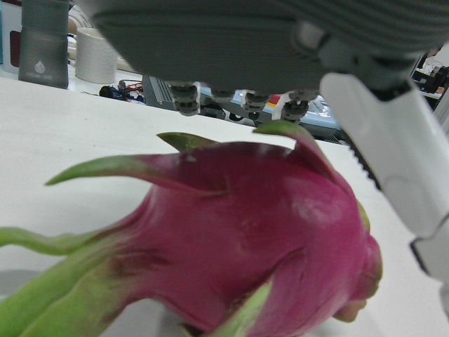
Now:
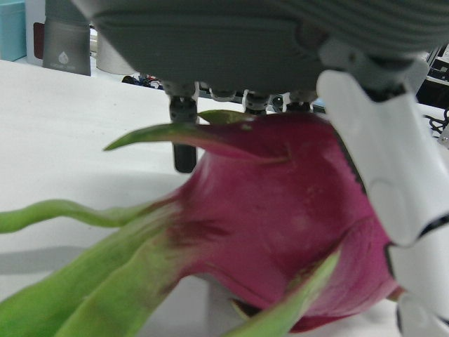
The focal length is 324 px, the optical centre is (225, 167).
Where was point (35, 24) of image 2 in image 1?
[12, 32]
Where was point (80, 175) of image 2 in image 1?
[42, 195]
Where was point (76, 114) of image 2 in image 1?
[44, 130]
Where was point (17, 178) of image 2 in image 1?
out of view
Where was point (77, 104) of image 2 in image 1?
[47, 119]
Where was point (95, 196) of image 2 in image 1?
[56, 217]
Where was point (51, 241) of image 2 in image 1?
[6, 265]
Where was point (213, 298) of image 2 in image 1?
[166, 320]
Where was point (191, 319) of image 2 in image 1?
out of view
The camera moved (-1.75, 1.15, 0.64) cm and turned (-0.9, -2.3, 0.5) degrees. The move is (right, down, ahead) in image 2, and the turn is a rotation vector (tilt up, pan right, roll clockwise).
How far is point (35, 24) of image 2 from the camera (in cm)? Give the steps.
Same point in image 1: (12, 32)
Lens distortion: small
Corrected for the turn = (12, 32) rotated by (0.9, 2.3, -0.5) degrees = (28, 31)
Shift in x = 28 - 35 = -7 px, too small to triangulate
Depth ≈ 58.0 cm
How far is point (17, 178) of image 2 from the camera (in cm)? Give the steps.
Same point in image 1: out of view, so can't triangulate
Depth ≈ 21.1 cm
